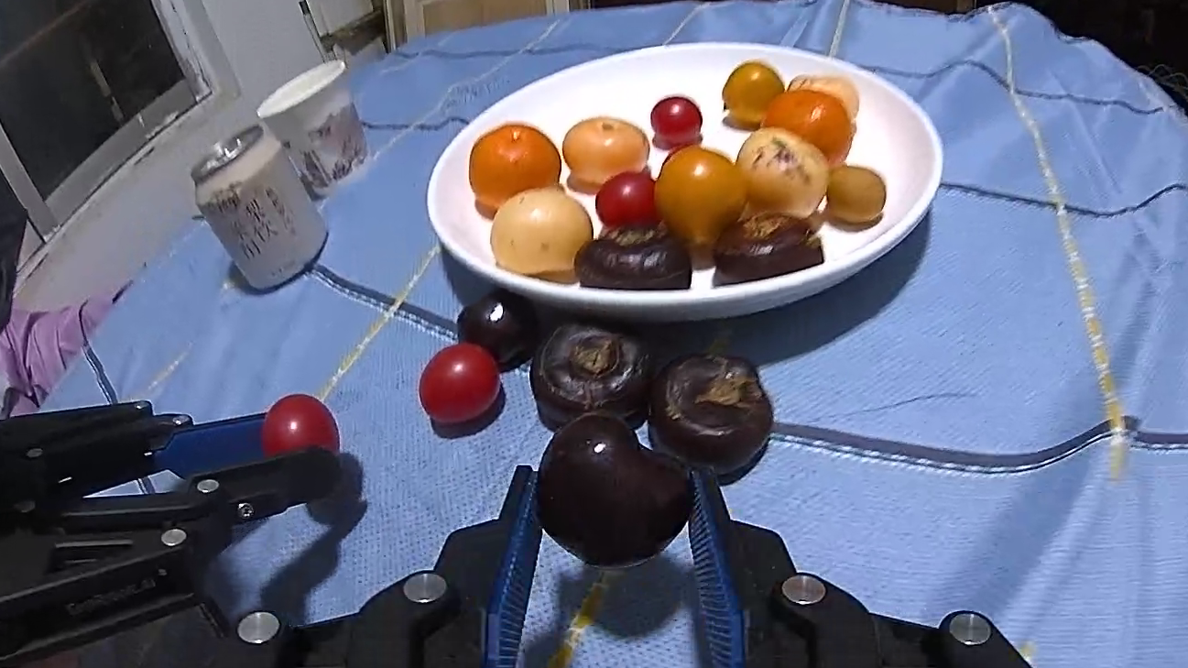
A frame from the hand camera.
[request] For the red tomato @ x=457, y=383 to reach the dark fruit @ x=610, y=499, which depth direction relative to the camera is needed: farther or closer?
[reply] Closer.
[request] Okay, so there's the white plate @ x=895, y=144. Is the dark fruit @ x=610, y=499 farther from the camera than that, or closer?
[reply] Closer.
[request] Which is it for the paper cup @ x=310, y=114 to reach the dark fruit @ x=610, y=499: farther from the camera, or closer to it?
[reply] Closer.
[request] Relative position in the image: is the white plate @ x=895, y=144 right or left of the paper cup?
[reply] Right.
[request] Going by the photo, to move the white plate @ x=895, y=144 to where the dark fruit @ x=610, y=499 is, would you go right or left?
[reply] Left.
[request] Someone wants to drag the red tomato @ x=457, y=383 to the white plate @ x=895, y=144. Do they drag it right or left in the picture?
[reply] Right.
